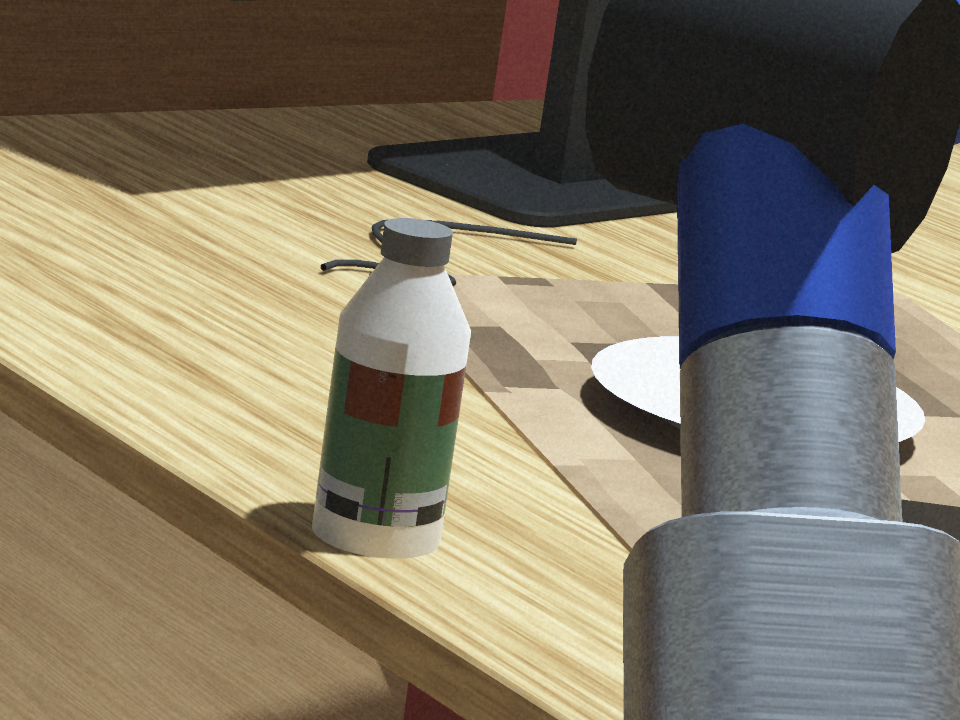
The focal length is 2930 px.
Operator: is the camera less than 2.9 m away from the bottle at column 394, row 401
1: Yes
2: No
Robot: 1
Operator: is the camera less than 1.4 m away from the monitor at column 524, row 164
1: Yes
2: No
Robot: 2
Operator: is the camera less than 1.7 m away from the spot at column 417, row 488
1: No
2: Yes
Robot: 2
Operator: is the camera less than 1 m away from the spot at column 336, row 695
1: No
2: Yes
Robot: 1
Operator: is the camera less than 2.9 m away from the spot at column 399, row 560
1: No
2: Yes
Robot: 2
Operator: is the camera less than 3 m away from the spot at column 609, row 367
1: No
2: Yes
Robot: 2
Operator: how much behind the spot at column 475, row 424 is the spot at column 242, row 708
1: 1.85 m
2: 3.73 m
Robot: 1
